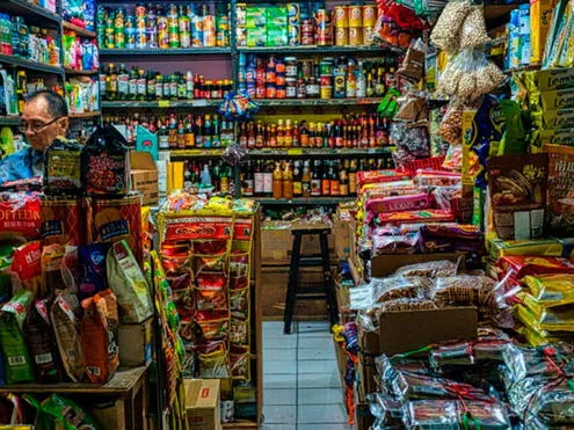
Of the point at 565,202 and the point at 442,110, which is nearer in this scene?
the point at 565,202

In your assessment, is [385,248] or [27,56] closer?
[385,248]

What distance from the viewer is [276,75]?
723cm

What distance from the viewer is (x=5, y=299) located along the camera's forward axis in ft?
5.77

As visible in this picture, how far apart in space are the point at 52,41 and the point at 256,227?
3.45m

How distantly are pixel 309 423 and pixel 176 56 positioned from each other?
4889mm

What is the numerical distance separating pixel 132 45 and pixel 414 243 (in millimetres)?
5203

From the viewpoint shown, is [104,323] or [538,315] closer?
[104,323]

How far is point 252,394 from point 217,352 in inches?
13.7

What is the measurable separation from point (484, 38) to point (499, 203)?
1.42 m

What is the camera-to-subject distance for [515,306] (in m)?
2.31

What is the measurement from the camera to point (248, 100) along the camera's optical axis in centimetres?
689

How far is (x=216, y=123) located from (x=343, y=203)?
5.18ft

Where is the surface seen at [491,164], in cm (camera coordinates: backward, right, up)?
(-268, 77, 19)

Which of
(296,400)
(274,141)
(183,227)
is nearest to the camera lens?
(183,227)

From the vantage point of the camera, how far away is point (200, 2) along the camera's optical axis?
7.55 metres

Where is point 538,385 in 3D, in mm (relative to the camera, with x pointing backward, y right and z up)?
(-1657, 587, -398)

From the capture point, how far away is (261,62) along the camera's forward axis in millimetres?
7324

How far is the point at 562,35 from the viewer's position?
112 inches

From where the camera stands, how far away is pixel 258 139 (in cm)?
727

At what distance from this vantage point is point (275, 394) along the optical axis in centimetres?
446

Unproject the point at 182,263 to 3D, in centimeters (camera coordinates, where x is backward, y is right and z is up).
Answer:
(-358, -53, -25)

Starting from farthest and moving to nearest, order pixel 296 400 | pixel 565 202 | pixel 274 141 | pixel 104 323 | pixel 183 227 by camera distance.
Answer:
pixel 274 141, pixel 296 400, pixel 183 227, pixel 565 202, pixel 104 323
